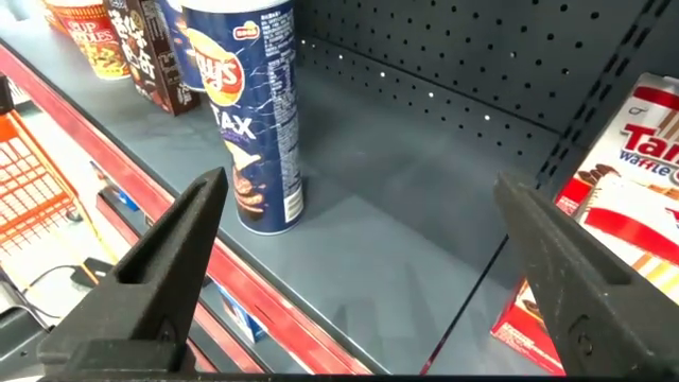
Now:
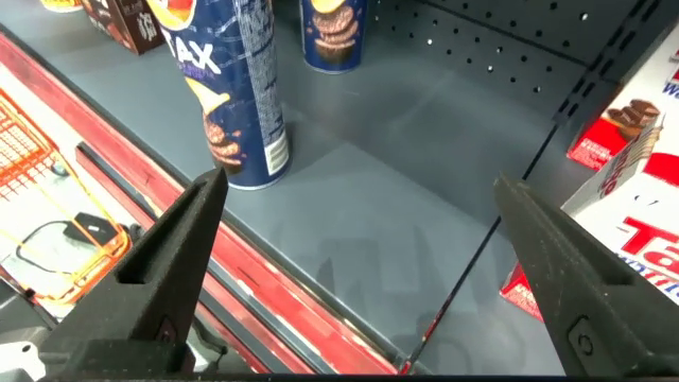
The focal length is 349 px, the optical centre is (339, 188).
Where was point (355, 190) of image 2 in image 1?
[361, 237]
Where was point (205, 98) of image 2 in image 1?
[239, 157]
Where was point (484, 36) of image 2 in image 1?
[472, 107]
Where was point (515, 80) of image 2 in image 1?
[501, 144]
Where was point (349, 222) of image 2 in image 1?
[355, 265]
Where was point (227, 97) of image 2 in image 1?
[258, 157]
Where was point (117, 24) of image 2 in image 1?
[159, 92]
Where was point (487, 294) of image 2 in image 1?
[479, 333]
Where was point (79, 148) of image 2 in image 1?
[100, 194]
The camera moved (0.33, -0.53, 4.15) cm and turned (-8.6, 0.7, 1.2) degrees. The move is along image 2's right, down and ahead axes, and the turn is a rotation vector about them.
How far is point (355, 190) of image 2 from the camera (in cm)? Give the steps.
Same point in image 1: (361, 237)
Lens distortion: small
With the camera's turn undone = (361, 237) rotated by (8.6, -0.7, -1.2) degrees = (357, 184)
Disparity in y = 184 - 190 = -6 px, too small to triangulate
Depth by eye ≈ 29.2 cm
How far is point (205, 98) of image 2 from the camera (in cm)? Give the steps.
Same point in image 1: (239, 157)
Lens distortion: small
With the camera's turn undone = (239, 157) rotated by (8.6, -0.7, -1.2) degrees = (231, 105)
Disparity in x = 231 - 205 = 26 px
Pixels from centre = 231 - 339 = -108 px
Depth = (focal length × move right - pixels from centre × move ahead) / disparity = (349 × 0.33 - (-108) × 4.15) / 26 = (115.17 - (-448.2)) / 26 = 563.37 / 26 = 21.7 cm
